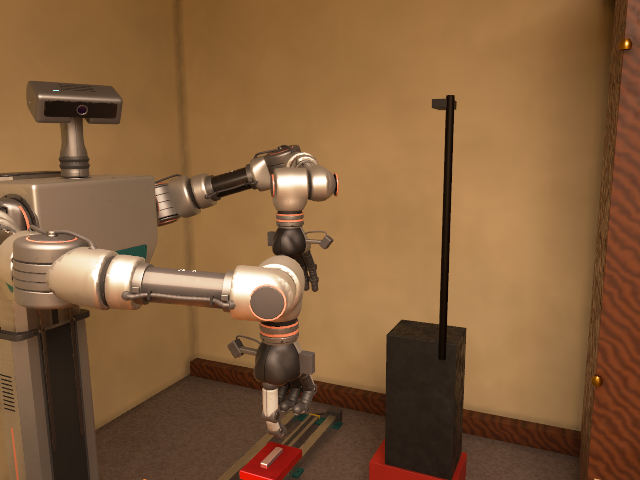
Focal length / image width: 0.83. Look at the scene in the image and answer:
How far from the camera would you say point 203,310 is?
3255 millimetres

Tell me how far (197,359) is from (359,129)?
1728 millimetres

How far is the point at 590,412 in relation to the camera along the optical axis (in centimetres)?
188.5

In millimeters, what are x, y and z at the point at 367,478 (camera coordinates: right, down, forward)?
(200, 1003, 2252)

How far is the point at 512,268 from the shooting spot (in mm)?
2453

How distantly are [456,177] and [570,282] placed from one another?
682mm

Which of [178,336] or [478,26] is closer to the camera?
[478,26]

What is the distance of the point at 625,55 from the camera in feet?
5.198

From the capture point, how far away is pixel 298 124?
279.2 cm

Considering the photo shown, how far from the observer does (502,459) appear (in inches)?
93.74

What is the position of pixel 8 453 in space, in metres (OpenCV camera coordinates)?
(-0.792, 0.543, 1.362)

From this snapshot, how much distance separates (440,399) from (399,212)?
39.00 inches

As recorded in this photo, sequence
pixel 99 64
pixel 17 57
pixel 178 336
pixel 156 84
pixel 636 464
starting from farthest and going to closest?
1. pixel 178 336
2. pixel 156 84
3. pixel 99 64
4. pixel 17 57
5. pixel 636 464

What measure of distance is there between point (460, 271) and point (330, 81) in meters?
1.135

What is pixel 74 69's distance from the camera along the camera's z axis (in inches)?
95.00

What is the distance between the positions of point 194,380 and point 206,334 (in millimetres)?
279

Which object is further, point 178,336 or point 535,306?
point 178,336

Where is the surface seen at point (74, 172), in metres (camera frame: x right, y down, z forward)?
(-0.565, -0.155, 1.233)

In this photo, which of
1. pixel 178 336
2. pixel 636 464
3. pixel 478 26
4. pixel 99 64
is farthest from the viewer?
pixel 178 336

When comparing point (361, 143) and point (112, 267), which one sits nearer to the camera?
point (112, 267)

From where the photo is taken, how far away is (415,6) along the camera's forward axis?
2451 millimetres

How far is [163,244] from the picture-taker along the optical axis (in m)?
3.022

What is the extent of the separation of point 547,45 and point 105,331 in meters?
2.433
